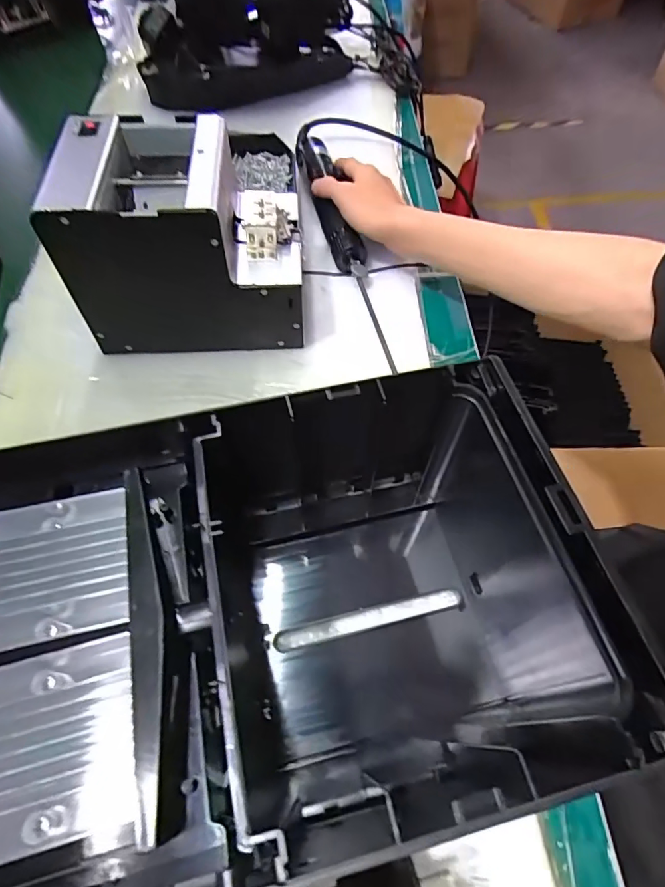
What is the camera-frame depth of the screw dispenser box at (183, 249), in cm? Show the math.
Opposite edges: (29, 220), (298, 220)
True size across the view ≈ 22.9 cm
Apparent size = 298 - 29 = 269 px
Focal length ≈ 490 px
Distance = focal length · true size / apparent size = 490 · 22.9 / 269 = 41.7 cm
